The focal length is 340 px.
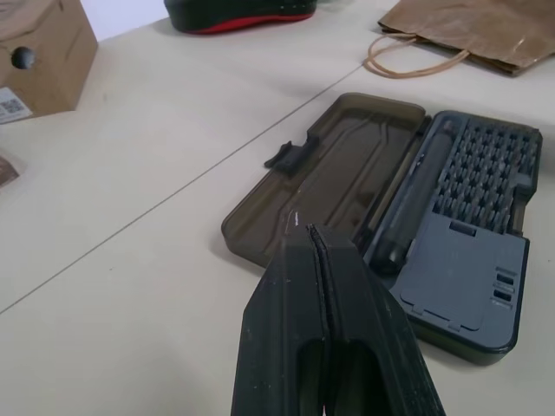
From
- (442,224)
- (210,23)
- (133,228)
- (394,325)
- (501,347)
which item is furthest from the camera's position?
(210,23)

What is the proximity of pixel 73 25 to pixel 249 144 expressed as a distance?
0.317 m

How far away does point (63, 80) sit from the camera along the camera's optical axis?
0.359 m

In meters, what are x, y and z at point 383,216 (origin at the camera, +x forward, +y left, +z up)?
(0.207, -0.065, -0.004)

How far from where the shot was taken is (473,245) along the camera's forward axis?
0.609ft

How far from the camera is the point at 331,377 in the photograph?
0.199 ft

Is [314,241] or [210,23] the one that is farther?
[210,23]

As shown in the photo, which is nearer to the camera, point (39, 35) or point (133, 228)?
point (133, 228)

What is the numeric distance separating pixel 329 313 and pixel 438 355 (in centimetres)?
12.8

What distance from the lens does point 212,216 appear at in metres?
0.237

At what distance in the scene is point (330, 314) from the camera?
6.0 centimetres

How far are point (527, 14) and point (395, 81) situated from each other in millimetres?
168

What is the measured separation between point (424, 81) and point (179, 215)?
286mm

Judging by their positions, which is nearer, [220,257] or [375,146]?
[220,257]

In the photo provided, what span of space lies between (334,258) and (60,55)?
0.421 m

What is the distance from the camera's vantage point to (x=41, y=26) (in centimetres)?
33.4

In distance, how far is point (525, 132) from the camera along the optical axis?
253mm

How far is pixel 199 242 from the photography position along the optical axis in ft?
0.722

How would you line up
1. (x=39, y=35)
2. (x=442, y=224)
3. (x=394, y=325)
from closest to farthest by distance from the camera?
(x=394, y=325)
(x=442, y=224)
(x=39, y=35)

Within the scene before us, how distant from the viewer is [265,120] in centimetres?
32.5

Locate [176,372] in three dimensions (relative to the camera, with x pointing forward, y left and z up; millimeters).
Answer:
(161, 48, -78)

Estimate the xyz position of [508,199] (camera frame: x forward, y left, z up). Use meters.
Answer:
(0.206, -0.142, 0.006)
